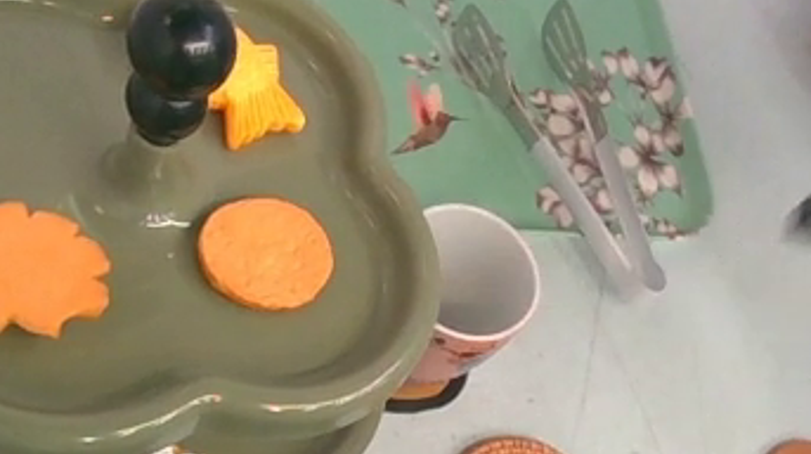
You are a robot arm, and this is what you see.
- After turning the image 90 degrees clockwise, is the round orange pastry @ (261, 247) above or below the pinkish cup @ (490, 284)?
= above
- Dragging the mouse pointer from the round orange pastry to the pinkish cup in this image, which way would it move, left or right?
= right
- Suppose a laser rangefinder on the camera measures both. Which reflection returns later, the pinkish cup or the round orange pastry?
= the pinkish cup
